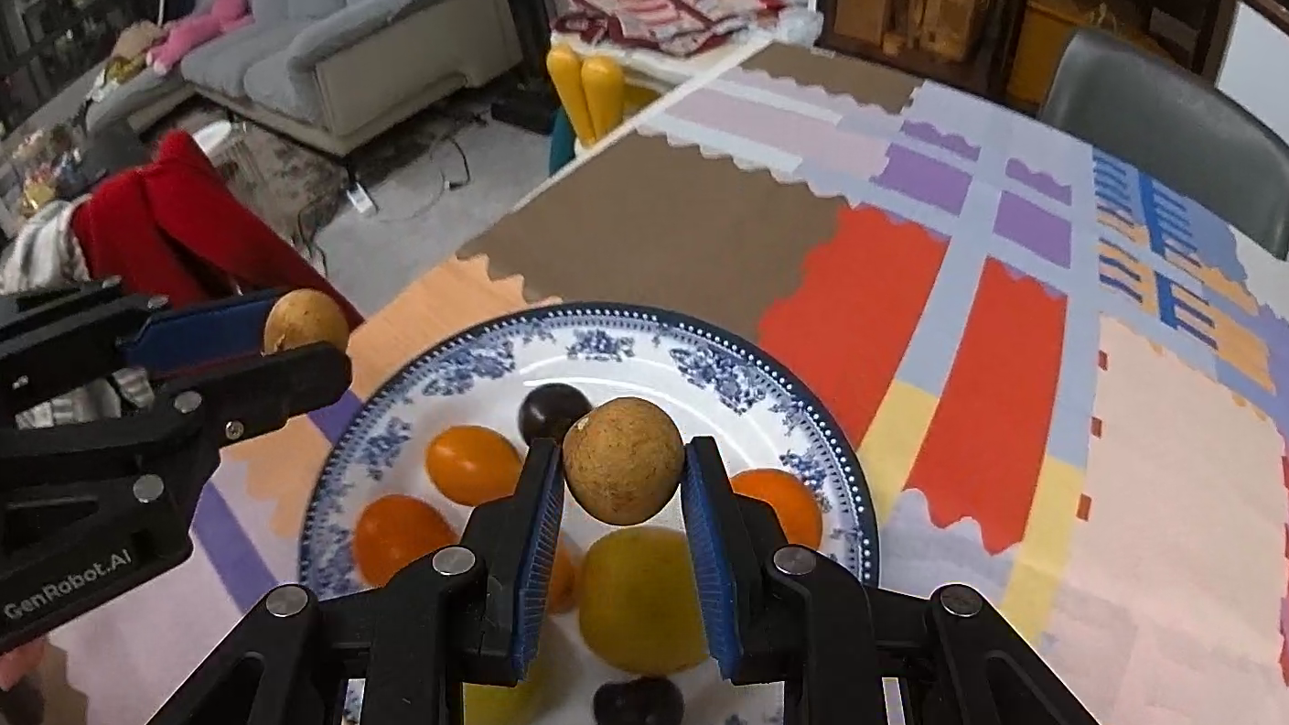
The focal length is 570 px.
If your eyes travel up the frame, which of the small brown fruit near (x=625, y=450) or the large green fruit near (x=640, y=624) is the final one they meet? The small brown fruit
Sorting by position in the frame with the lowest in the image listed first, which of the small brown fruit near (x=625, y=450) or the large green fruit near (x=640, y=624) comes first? The large green fruit
